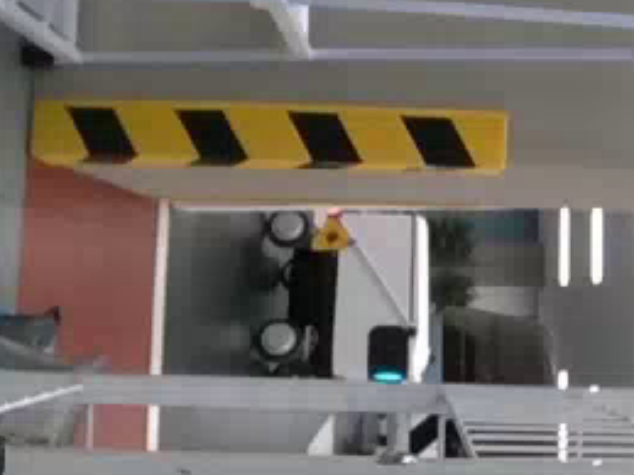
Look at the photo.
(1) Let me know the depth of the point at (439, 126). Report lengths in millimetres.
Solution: 1560 millimetres
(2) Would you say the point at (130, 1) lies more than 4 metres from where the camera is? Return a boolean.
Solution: false
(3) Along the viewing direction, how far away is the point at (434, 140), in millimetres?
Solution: 1564 millimetres
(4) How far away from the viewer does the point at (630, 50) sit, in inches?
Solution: 54.3 inches
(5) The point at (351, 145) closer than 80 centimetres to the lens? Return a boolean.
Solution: false
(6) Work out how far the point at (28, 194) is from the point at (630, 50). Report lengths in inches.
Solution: 41.6 inches
